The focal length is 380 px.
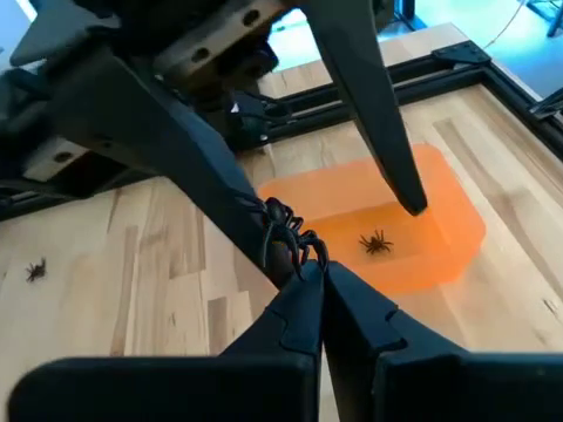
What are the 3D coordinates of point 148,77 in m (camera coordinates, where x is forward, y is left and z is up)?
(0.119, 0.041, 0.041)

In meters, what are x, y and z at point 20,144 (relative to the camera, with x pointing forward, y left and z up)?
(0.119, 0.081, 0.021)

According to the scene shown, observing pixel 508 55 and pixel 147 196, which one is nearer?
pixel 147 196

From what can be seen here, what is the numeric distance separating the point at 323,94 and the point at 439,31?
0.785 ft

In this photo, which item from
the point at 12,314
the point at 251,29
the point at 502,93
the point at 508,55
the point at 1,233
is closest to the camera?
the point at 251,29

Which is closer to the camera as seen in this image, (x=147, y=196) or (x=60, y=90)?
(x=60, y=90)

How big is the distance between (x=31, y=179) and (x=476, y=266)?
354mm

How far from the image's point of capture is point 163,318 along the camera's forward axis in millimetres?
393

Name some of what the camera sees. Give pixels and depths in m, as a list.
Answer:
- small black spider decoration [284,230]: 0.110 m

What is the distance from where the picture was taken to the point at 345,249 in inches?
15.62

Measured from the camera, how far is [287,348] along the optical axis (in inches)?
2.35

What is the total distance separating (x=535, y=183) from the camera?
39.6 centimetres

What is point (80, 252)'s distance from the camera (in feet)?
1.582

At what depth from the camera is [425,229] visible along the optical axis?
0.390m

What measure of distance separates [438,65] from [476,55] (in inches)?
2.03

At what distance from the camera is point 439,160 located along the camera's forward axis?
1.196 ft

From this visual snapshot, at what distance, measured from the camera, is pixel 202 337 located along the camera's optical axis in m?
0.370

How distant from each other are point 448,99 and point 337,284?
50.8 cm
